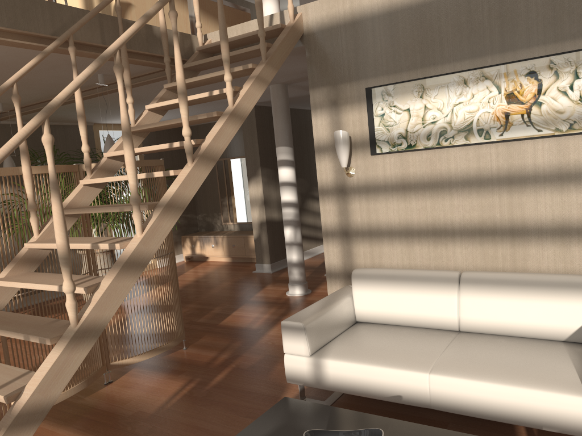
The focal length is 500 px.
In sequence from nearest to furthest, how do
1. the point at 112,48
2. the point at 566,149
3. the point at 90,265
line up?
the point at 112,48 < the point at 566,149 < the point at 90,265

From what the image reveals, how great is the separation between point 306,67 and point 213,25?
76.8 inches

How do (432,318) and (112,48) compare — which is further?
(432,318)

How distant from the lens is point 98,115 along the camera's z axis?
22.0 feet

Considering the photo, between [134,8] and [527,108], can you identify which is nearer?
[527,108]

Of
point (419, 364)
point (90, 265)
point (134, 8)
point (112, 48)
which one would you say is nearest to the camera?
point (112, 48)

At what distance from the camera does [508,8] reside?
3.11m

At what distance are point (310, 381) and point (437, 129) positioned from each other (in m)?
1.86

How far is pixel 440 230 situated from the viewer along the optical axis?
3.53 meters

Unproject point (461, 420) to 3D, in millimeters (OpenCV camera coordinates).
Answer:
(940, 1119, 2785)

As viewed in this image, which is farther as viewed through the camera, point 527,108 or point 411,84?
point 411,84

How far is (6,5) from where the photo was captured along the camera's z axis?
305 centimetres

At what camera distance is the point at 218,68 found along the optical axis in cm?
445

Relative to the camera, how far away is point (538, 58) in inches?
120

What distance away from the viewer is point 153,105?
370 cm

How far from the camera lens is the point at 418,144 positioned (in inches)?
138

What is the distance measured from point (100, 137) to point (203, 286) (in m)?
2.89

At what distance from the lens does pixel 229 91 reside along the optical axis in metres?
3.15

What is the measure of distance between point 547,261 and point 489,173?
2.19 feet

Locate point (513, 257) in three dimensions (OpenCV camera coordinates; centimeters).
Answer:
(145, 26, 329)

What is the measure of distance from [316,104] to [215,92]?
89 cm

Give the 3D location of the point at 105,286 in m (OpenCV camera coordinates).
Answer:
(-0.87, 0.32, 2.35)

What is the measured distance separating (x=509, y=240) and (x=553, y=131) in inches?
28.7
